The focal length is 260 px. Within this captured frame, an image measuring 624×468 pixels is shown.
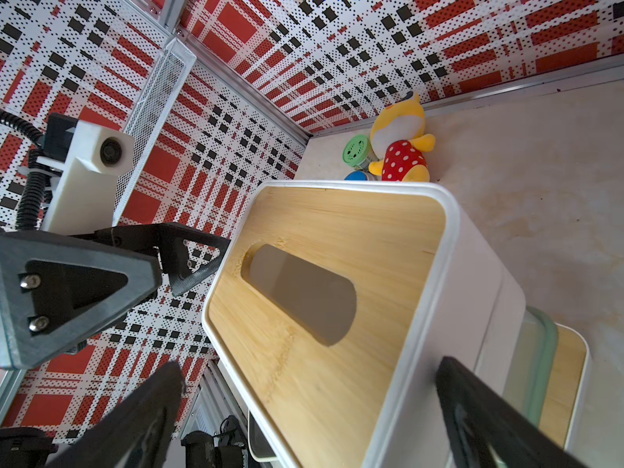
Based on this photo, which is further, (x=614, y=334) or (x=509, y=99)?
(x=509, y=99)

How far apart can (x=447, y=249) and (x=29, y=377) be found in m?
0.872

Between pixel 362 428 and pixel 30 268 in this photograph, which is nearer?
pixel 362 428

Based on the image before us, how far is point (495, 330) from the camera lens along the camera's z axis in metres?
0.138

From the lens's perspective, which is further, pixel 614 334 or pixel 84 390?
pixel 84 390

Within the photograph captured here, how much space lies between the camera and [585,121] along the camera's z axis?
0.347 meters

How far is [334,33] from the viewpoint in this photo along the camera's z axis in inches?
19.79

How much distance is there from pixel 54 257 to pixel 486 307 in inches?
8.48

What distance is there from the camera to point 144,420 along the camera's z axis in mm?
77

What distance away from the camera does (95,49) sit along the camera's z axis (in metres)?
0.551

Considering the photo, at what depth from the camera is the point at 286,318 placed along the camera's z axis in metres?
0.144

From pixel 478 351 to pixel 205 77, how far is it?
816 millimetres

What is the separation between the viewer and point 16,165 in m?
0.505

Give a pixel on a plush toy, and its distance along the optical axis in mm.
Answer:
(400, 150), 465 mm

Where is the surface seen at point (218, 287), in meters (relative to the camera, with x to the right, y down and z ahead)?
(-0.077, 0.041, 0.215)

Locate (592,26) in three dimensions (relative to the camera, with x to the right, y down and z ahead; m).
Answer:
(0.376, -0.260, 0.359)

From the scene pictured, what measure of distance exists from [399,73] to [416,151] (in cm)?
19.8

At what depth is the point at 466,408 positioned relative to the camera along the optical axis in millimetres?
86
